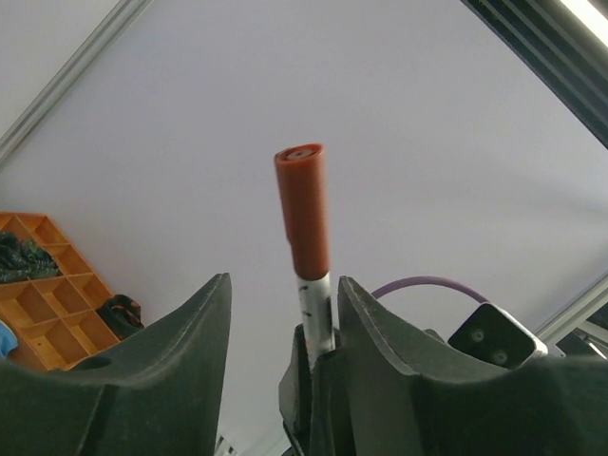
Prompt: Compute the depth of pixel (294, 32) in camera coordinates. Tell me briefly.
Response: The camera is separated from pixel (294, 32) by 791 millimetres.

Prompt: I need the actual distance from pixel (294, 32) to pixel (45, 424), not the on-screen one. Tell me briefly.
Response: As the crow flies, pixel (294, 32) to pixel (45, 424) is 851 millimetres.

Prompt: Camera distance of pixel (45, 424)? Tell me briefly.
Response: The distance from the camera to pixel (45, 424) is 38 millimetres.

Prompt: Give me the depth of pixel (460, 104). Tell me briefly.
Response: The z-distance from the camera to pixel (460, 104) is 752 millimetres.

